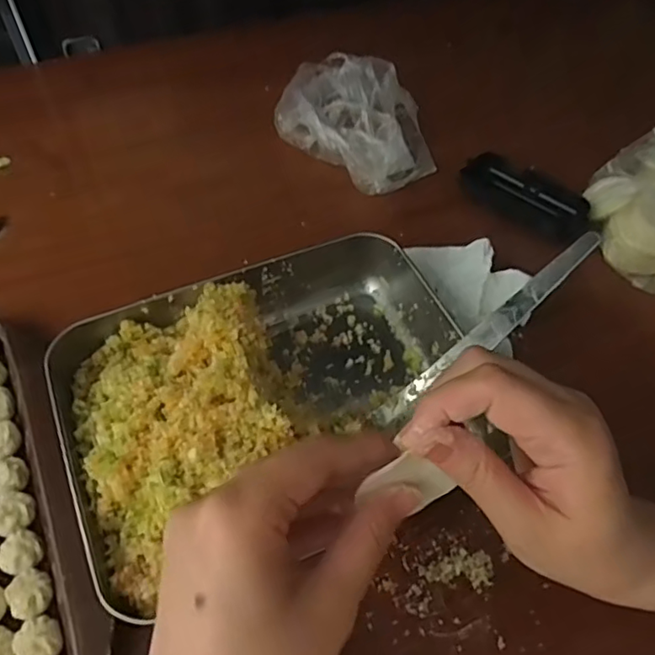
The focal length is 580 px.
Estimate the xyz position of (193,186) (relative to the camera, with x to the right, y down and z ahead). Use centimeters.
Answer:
(-12.8, -13.5, 55.3)

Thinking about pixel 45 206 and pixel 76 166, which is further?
pixel 76 166

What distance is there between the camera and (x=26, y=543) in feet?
1.070

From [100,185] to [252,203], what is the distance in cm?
14.4

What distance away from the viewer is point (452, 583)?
0.340m

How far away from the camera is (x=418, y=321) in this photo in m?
0.425

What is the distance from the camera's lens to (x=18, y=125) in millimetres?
602

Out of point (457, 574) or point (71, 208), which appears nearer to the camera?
point (457, 574)

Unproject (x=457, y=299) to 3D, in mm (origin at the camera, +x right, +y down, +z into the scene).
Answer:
(101, -22, 449)

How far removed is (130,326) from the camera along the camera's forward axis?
393 millimetres

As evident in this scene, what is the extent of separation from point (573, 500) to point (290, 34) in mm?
756

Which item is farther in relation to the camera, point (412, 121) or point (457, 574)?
point (412, 121)

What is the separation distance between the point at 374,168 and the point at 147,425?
0.306 m

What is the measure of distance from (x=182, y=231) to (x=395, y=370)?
226 mm

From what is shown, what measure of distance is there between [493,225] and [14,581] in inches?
17.17

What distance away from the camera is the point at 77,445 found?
1.118 feet

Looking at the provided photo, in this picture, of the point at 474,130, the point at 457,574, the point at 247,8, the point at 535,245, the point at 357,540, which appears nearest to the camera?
the point at 357,540

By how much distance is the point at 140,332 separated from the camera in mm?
394

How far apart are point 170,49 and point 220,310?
0.575 m

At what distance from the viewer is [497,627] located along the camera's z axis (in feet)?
1.077

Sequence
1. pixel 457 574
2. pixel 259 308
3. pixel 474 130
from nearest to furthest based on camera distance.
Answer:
pixel 457 574 < pixel 259 308 < pixel 474 130

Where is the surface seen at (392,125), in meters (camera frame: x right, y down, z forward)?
(0.062, -0.192, 0.548)

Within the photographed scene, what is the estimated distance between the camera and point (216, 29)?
2.565 feet
